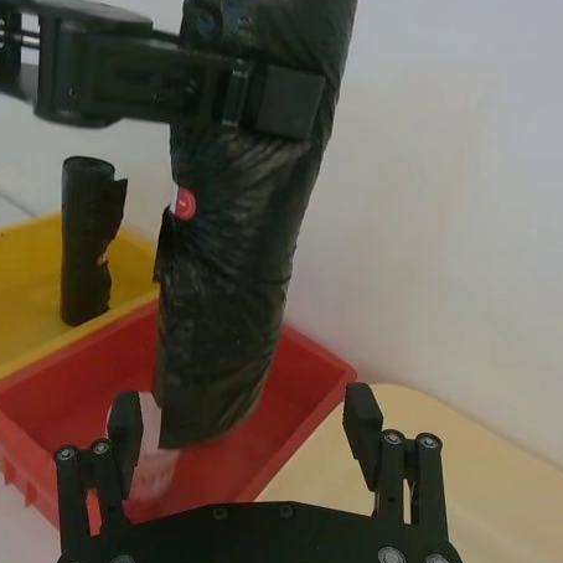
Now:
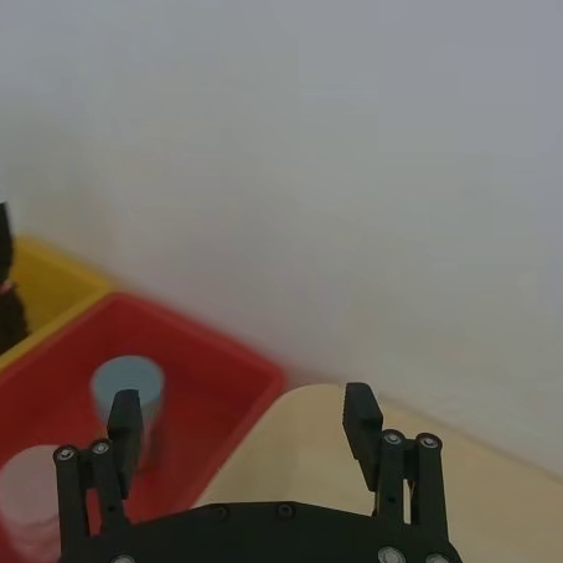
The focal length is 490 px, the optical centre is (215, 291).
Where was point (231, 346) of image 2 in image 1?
[306, 341]
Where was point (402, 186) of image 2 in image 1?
[502, 203]
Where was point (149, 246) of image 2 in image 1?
hidden
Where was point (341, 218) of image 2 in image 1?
[437, 229]
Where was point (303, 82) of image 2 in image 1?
[424, 104]
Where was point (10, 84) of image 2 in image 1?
hidden
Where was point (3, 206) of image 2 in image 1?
[125, 181]
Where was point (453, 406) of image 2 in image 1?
[517, 417]
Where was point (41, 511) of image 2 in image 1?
[150, 444]
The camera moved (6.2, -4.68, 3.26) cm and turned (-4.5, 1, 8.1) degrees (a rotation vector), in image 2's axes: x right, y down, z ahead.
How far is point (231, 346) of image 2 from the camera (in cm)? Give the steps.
In image 1: (306, 341)
Lens distortion: small
Corrected for the turn = (306, 341) rotated by (4.5, -1, -8.1) degrees = (300, 290)
Parallax in x = 300 - 231 = 69 px
Pixels from centre = 300 - 215 = 85 px
Depth = (focal length · move right - pixels from centre · move ahead) / parallax = (490 · 6.2 - 85 · 3.26) / 69 = (3038 - 277.1) / 69 = 2760.9 / 69 = 40.0 cm
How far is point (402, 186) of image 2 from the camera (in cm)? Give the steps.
In image 1: (502, 203)
Lens distortion: small
Corrected for the turn = (502, 203) rotated by (4.5, -1, -8.1) degrees = (478, 124)
Parallax in x = 478 - 402 = 76 px
Pixels from centre = 478 - 215 = 263 px
Depth = (focal length · move right - pixels from centre · move ahead) / parallax = (490 · 6.2 - 263 · 3.26) / 76 = (3038 - 857.38) / 76 = 2180.62 / 76 = 28.7 cm
